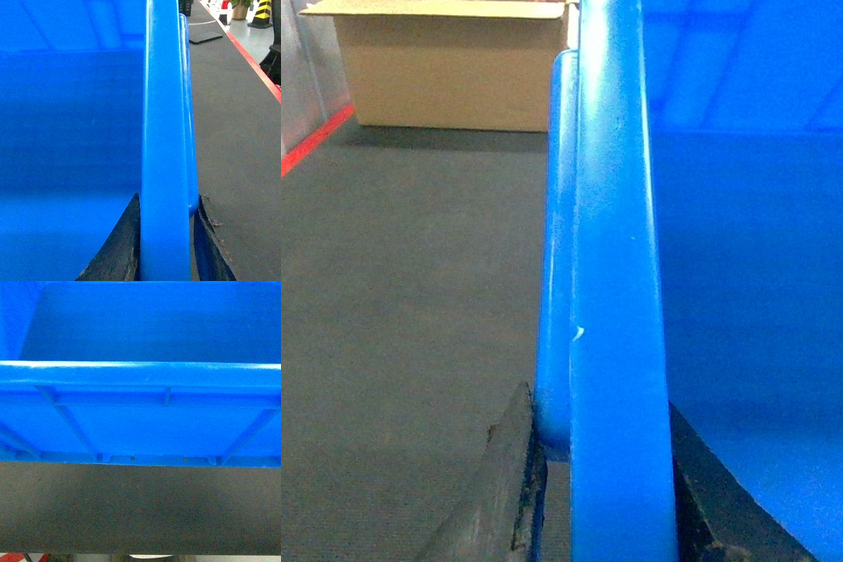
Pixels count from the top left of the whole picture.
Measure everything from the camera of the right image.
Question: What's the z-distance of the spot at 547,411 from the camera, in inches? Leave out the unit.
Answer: 3.1

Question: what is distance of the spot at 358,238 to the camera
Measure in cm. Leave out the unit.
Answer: 65.9

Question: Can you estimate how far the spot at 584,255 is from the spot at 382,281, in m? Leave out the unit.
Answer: 0.541

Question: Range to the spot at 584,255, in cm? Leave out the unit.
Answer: 8.0

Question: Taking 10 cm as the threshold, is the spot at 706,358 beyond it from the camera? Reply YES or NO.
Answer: YES

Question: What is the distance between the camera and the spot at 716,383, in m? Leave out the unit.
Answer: 0.238

